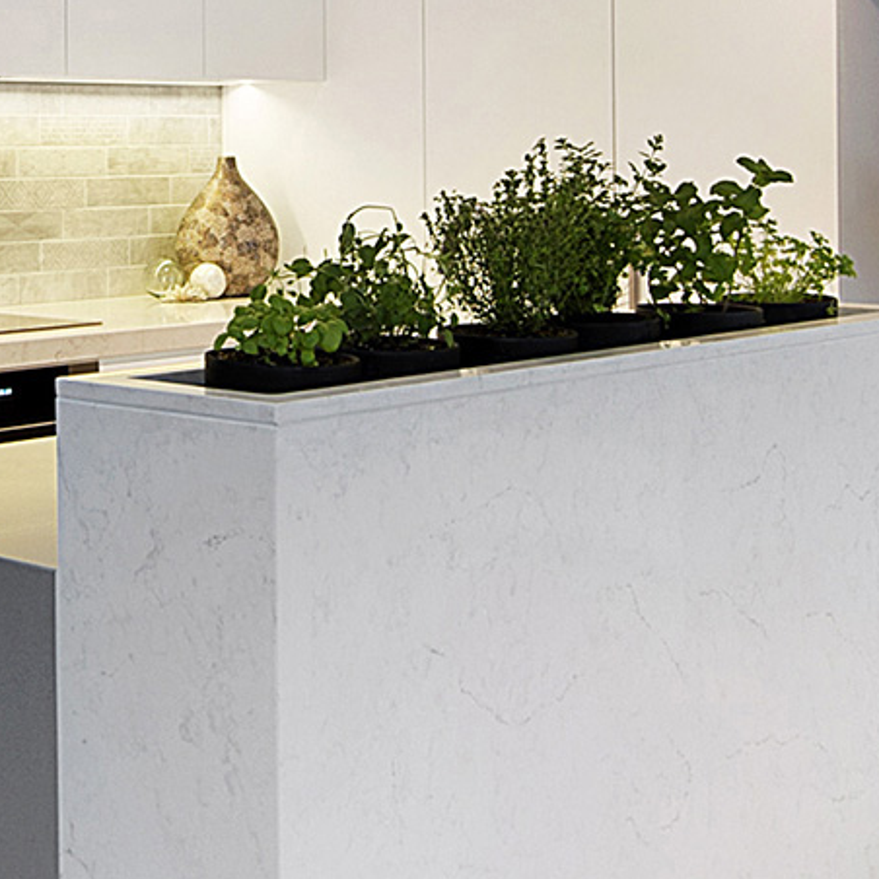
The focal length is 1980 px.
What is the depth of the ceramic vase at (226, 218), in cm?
540.2
